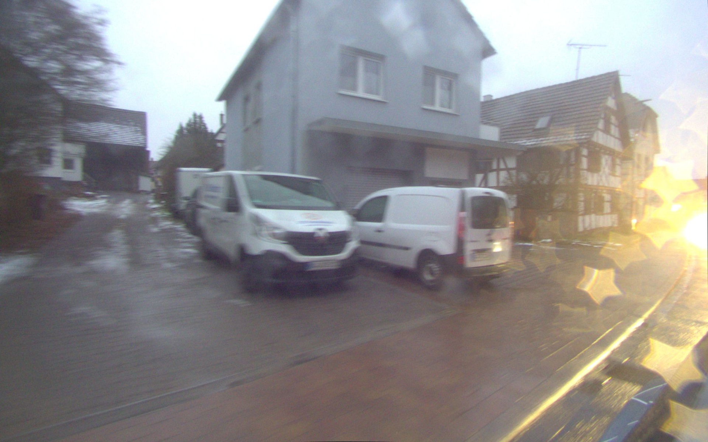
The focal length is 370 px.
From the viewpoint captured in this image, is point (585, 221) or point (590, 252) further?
point (585, 221)

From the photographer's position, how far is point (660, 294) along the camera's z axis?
6.65 meters

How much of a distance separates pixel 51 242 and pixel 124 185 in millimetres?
43870

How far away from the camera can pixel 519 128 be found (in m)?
21.8

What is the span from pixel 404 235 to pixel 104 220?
1536cm

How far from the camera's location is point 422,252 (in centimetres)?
668

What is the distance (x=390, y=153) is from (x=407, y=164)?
2.23 feet

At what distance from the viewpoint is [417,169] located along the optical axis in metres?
11.3

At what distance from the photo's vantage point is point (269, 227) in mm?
5456

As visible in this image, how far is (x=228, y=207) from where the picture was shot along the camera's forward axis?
19.3 feet

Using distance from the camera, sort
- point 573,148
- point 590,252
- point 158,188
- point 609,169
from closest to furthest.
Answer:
point 590,252 < point 573,148 < point 609,169 < point 158,188

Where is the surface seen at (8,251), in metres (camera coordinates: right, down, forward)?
(-6.98, 0.69, 7.49)

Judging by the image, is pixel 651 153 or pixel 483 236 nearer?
pixel 483 236

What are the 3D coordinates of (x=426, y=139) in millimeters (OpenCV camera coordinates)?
(2366, -2267, 11176)

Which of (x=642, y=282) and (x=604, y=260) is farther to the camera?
(x=604, y=260)

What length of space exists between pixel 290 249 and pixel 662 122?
3416 cm

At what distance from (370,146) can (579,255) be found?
302 inches

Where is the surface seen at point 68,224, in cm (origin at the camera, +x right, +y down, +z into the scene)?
(-1035, 26, 1349)

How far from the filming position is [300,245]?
211 inches

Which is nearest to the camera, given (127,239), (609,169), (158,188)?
(127,239)

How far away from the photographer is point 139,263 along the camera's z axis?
7764 mm

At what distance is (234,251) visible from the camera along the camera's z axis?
20.4 ft

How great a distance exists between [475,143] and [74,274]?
1086 cm
